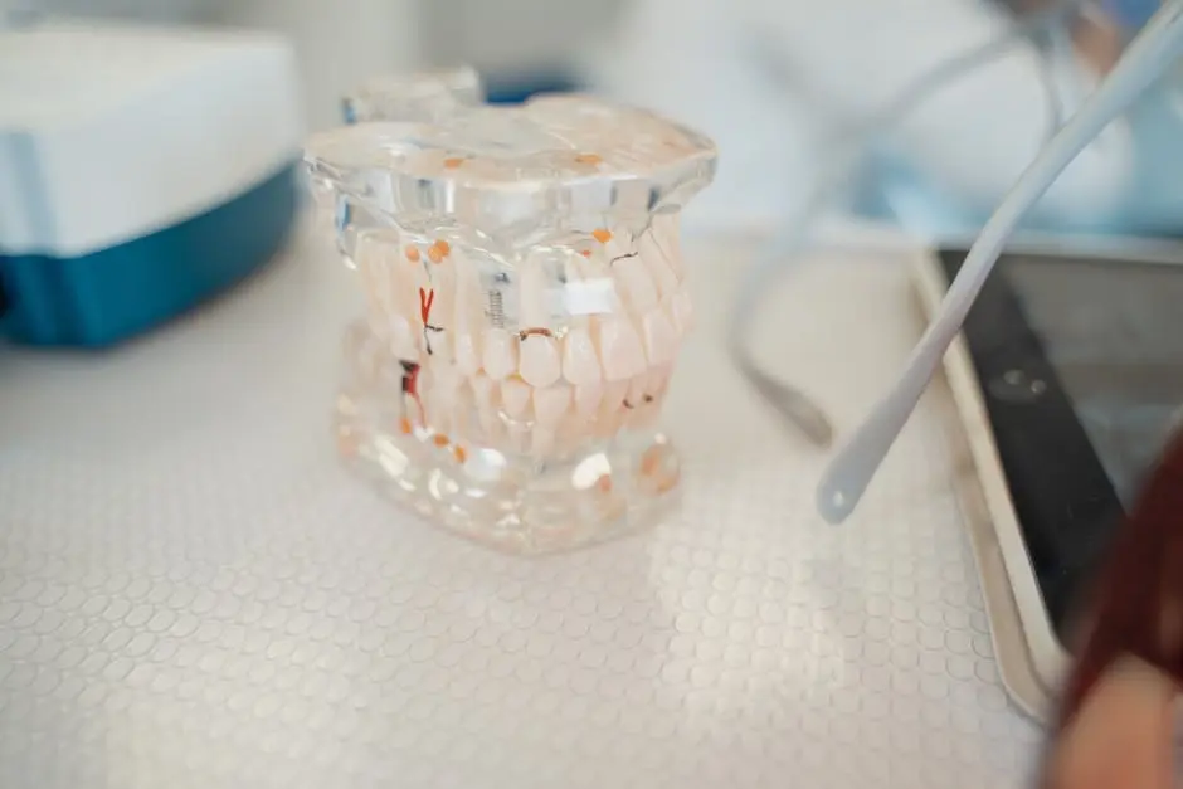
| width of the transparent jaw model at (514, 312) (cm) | 7.2 |
